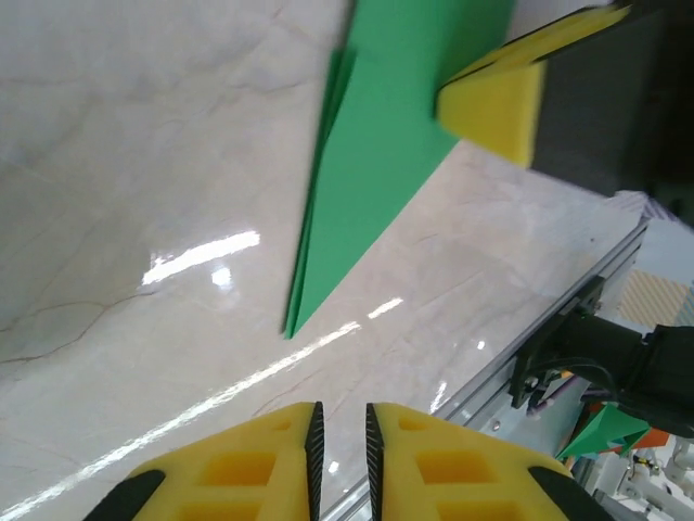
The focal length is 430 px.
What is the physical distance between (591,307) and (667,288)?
25.5 cm

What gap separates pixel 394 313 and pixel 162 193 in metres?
0.123

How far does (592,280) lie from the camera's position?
0.475 meters

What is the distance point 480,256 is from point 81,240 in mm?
204

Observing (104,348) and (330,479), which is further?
(330,479)

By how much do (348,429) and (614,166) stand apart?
0.511ft

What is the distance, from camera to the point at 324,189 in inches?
5.42

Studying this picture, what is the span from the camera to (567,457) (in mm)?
764

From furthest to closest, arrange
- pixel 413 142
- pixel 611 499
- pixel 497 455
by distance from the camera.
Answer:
pixel 611 499 → pixel 413 142 → pixel 497 455

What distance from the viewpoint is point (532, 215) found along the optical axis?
0.280m

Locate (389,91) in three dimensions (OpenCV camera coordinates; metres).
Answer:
(0.016, -0.057, 0.143)

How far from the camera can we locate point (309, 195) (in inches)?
5.32

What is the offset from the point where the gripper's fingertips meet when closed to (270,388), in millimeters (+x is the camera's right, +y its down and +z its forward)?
(-26, 10, 61)

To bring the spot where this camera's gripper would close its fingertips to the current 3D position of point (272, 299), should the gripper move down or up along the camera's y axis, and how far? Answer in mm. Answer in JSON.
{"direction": "up", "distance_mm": 23}

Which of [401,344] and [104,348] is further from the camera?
[401,344]

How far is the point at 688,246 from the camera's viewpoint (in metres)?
0.598

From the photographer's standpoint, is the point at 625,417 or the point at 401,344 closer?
the point at 401,344

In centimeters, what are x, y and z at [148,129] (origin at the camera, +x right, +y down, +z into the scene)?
(-4.3, -2.9, 9.4)

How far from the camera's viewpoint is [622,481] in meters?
1.198

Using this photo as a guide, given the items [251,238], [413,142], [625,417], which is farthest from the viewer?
[625,417]

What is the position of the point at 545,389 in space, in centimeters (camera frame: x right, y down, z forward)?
(21.5, 13.3, 44.4)

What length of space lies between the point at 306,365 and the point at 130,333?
7.2 centimetres

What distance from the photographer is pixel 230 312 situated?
12.9cm

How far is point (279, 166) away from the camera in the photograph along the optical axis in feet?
0.404

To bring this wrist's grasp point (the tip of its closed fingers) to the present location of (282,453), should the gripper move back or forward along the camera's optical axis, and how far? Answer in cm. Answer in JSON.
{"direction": "back", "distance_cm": 2.6}

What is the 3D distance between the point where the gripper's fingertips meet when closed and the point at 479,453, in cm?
3.4
